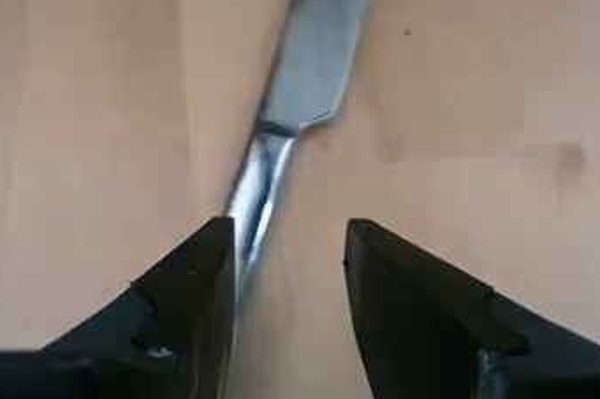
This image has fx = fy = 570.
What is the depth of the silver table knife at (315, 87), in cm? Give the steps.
Actual size ≈ 2.0 cm
Opposite edges: (271, 74), (343, 96)
Size in pixels = sqrt((343 - 271)^2 + (96 - 74)^2) = 75 px
Depth = focal length * actual size / size in pixels = 570 * 2.0 / 75 = 15.2 cm
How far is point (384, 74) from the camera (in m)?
0.15
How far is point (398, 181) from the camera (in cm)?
13.5
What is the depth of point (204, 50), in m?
0.16
